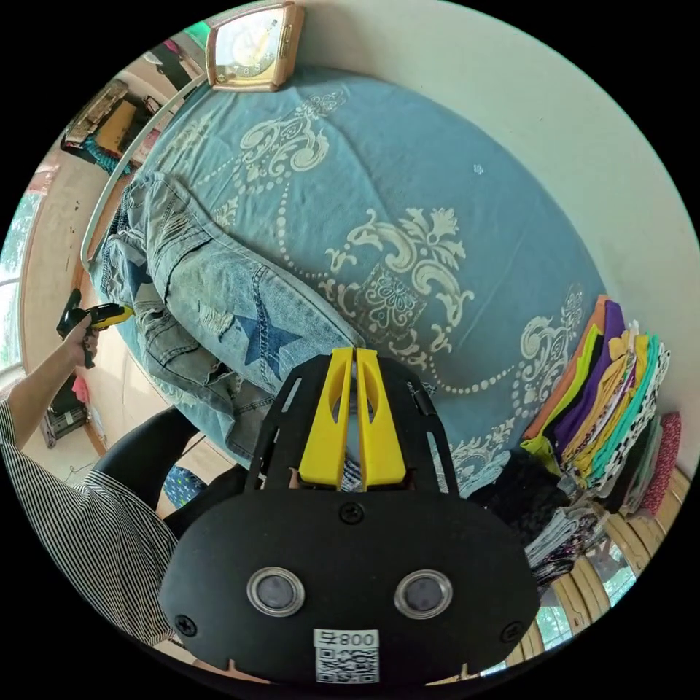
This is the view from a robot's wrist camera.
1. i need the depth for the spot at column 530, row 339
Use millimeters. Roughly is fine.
305
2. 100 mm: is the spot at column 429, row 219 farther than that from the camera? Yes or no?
Yes.
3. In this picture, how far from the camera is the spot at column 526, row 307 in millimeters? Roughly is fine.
292
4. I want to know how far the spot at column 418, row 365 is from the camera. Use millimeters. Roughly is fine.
330
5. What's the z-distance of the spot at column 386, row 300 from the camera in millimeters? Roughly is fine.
311
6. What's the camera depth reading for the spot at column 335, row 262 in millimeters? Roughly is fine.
301
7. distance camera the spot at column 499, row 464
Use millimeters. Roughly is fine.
341
